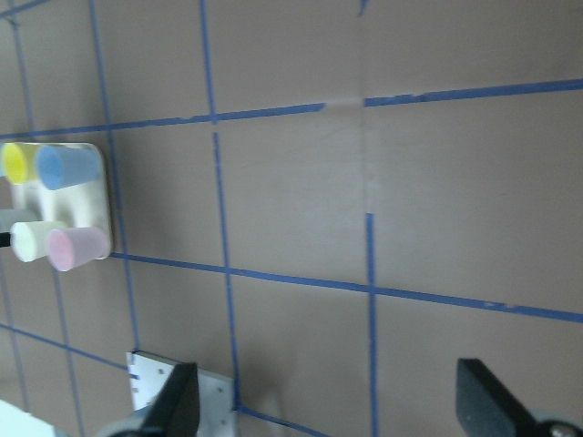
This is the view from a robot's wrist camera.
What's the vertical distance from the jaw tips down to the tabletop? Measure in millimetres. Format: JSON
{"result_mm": 377}
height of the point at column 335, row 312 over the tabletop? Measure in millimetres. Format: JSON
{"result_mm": 0}
